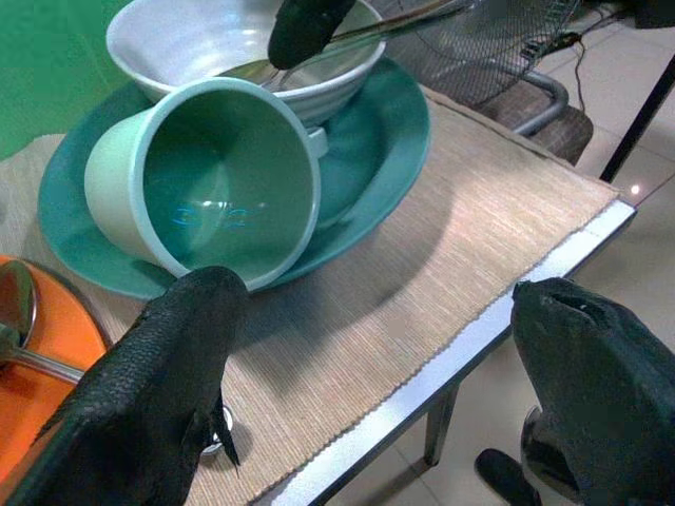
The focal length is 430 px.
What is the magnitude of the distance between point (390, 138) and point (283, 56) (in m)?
0.08

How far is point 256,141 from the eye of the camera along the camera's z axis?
0.644 feet

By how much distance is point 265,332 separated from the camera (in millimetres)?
204

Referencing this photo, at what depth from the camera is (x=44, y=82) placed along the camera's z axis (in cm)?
30.2

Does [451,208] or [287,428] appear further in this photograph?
[451,208]

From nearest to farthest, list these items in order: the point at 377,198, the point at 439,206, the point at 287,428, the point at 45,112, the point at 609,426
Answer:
1. the point at 609,426
2. the point at 287,428
3. the point at 377,198
4. the point at 439,206
5. the point at 45,112

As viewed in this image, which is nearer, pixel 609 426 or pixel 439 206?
pixel 609 426

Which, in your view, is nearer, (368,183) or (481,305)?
(481,305)

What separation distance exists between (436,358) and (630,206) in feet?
0.44

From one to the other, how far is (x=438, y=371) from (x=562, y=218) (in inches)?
4.17

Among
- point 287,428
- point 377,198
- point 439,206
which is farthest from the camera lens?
point 439,206

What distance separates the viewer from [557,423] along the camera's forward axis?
0.08 m

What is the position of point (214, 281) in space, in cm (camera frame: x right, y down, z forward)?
(-2.4, 0.5, 8.3)

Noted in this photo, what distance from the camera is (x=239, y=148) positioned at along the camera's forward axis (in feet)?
0.67

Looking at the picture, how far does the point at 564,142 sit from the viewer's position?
64.9cm

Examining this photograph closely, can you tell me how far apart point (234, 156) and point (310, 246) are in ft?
0.19

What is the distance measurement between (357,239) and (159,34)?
0.20m

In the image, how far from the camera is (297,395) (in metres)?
0.18

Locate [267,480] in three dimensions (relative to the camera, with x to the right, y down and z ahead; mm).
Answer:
(-28, 87, 166)

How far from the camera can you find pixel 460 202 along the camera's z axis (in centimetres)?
23.4

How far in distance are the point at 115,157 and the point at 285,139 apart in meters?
0.07

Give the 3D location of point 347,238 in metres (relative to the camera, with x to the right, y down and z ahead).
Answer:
(0.003, -0.008, 0.193)

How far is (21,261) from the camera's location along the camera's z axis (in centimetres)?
23.0
